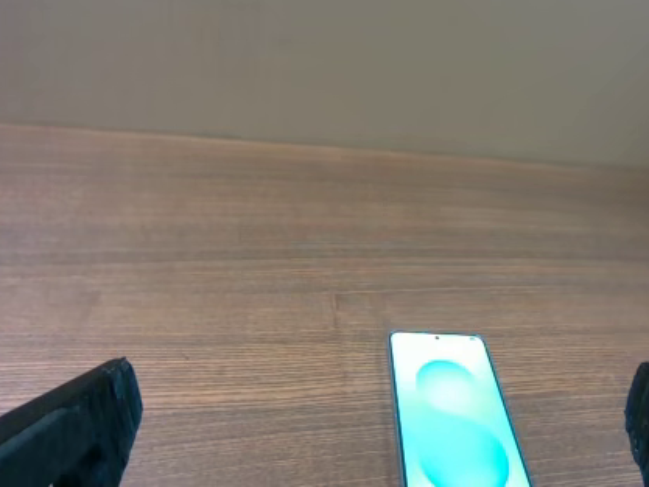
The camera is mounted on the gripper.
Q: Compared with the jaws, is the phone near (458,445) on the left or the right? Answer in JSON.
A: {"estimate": "right"}
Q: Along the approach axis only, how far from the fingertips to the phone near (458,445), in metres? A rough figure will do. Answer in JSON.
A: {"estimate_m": 0.13}
